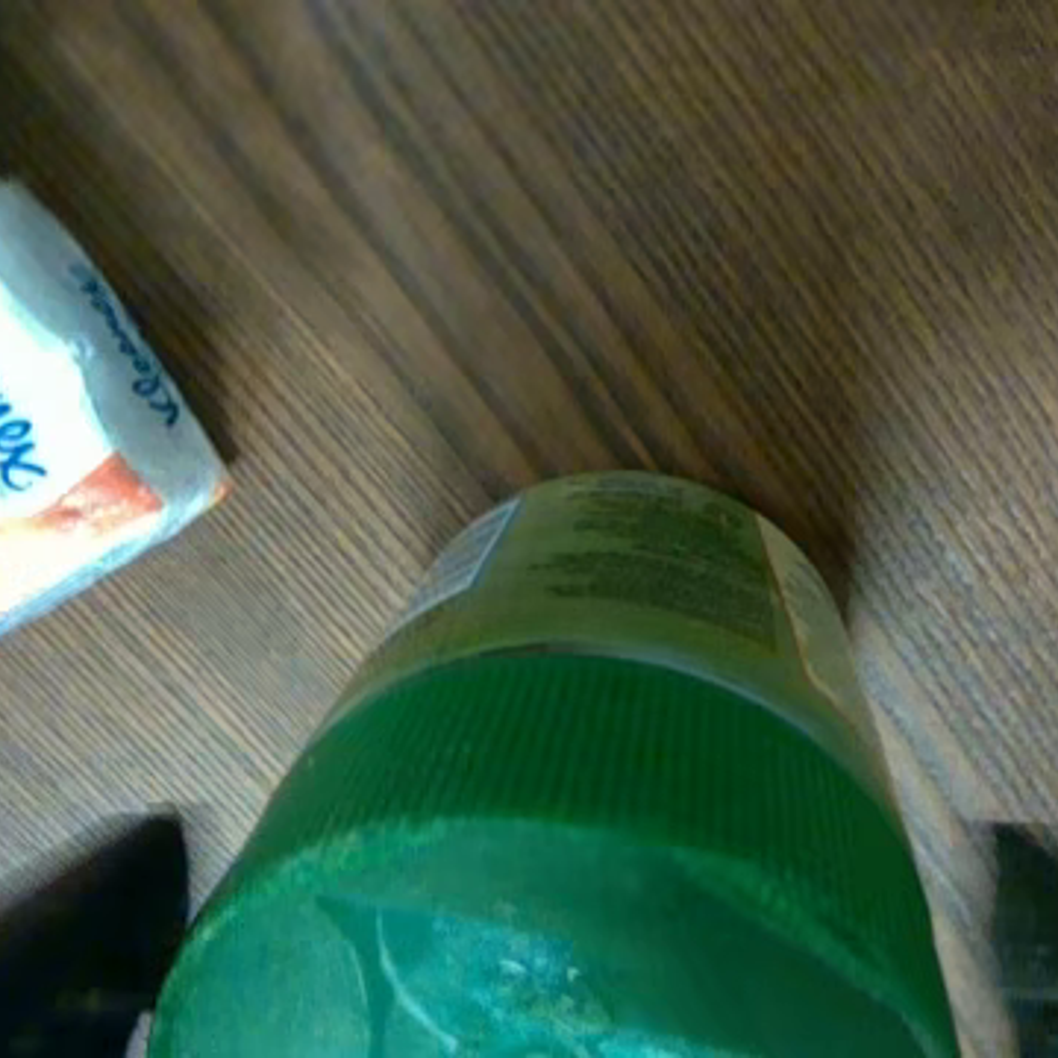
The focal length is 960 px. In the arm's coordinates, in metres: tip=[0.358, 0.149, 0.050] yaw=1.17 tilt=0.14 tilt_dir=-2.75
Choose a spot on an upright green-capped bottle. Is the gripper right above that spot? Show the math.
Upright green-capped bottle: pixel (574, 733)
Going straight down, the gripper lands at: (603, 622)
Offset right in the image ≈ 0.002 m
Offset up in the image ≈ 0.024 m (measured in the arm's xy plane; from this camera angle, the point appears below the landing spot)
Image right, in the arm's axes = (cos(yaw), sin(yaw)) = (cos(1.17), sin(1.17)) = (0.390, 0.921)
Image up, in the arm's axes = (-sin(yaw), cos(yaw)) = (-0.921, 0.390)
Move = offset right * image right + offset up * image up = 0.002 * (0.390, 0.921) + 0.024 * (-0.921, 0.390) = (-0.021, 0.011) m
Target = tip + move = (0.358, 0.149) + (-0.021, 0.011) = (0.337, 0.160) m
Length of the move = sqrt((-0.021)^2 + 0.011^2) = 0.024 m
Lined up (within 0.02 m)? 0.024 >= 0.02, so no
